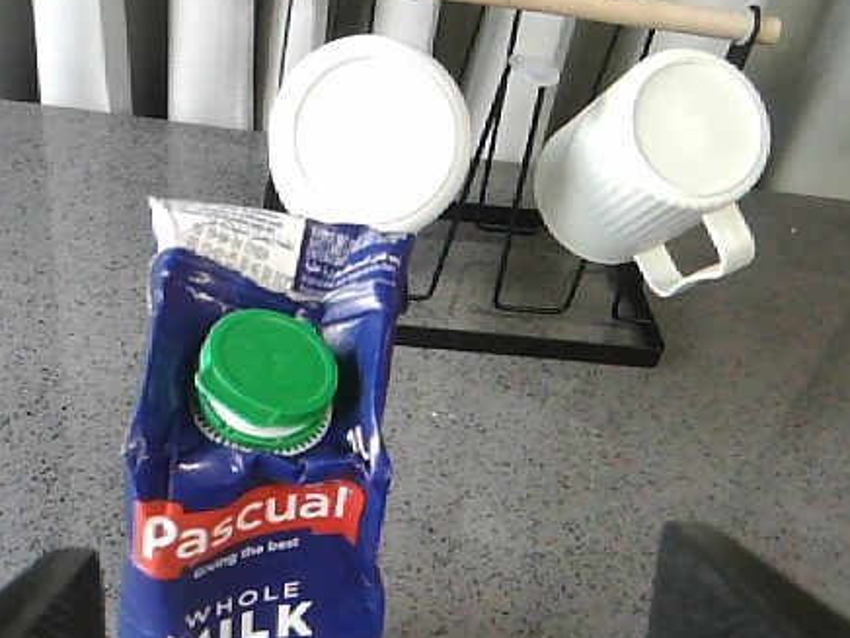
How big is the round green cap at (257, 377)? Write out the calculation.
Actual size ~ 2.9 cm
Endpoints: (200, 366), (333, 393)
Size in the image = sqrt((333 - 200)**2 + (393 - 366)**2) = 136 px
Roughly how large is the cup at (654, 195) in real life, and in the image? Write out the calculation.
Actual size ~ 11.2 cm
Endpoints: (583, 257), (761, 104)
Size in the image = sqrt((761 - 583)**2 + (257 - 104)**2) = 235 px
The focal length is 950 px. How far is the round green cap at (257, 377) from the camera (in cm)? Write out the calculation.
Depth = focal length * actual size / size in the image = 950 * 2.9 / 136 = 20.3 cm
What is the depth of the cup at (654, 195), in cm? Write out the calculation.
Depth = focal length * actual size / size in the image = 950 * 11.2 / 235 = 45.3 cm
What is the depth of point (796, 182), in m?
0.73
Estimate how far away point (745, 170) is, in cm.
42.6
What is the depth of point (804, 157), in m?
0.72
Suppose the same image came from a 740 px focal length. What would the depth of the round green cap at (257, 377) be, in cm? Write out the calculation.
Depth = focal length * actual size / size in the image = 740 * 2.9 / 136 = 15.8 cm
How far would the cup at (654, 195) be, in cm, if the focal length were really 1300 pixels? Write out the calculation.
Depth = focal length * actual size / size in the image = 1300 * 11.2 / 235 = 62.0 cm
